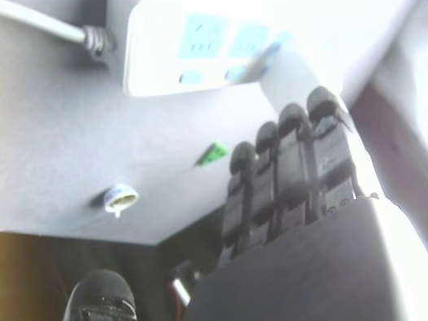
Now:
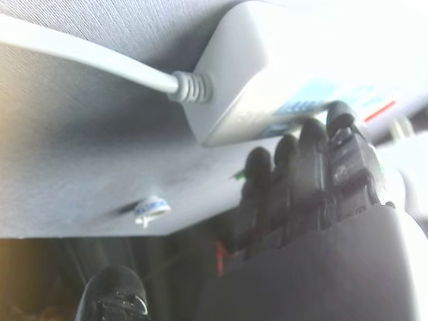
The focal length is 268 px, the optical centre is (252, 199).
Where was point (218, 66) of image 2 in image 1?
[114, 17]
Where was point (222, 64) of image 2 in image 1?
[115, 14]
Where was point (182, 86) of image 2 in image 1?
[88, 35]
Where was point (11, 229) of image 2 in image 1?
out of view
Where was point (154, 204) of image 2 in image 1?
[121, 190]
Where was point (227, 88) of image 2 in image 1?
[121, 30]
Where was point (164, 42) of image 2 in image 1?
[70, 4]
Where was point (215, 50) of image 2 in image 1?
[110, 6]
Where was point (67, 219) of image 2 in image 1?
[40, 209]
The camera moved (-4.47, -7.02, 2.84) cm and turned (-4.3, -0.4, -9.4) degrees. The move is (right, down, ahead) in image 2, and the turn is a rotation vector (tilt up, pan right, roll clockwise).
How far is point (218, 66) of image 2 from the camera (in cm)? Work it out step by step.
Same point in image 1: (114, 17)
Lens distortion: small
Corrected for the turn = (114, 17) rotated by (4.3, 0.4, 9.4) degrees = (143, -35)
Shift in y = -35 − 66 = -101 px
Pixels from centre = -35 − 199 = -234 px
Depth = (focal length × move down − pixels from centre × move ahead) ÷ shift = (268 × (-7.02) − (-234) × 2.84) ÷ (-101) = (-1881.36 − (-664.56)) ÷ (-101) = -1216.8 ÷ (-101) = 12.0 cm
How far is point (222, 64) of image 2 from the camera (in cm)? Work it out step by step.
Same point in image 1: (115, 14)
Lens distortion: small
Corrected for the turn = (115, 14) rotated by (4.3, 0.4, 9.4) degrees = (145, -38)
Shift in y = -38 − 64 = -102 px
Pixels from centre = -38 − 199 = -237 px
Depth = (focal length × move down − pixels from centre × move ahead) ÷ shift = (268 × (-7.02) − (-237) × 2.84) ÷ (-102) = (-1881.36 − (-673.08)) ÷ (-102) = -1208.28 ÷ (-102) = 11.8 cm
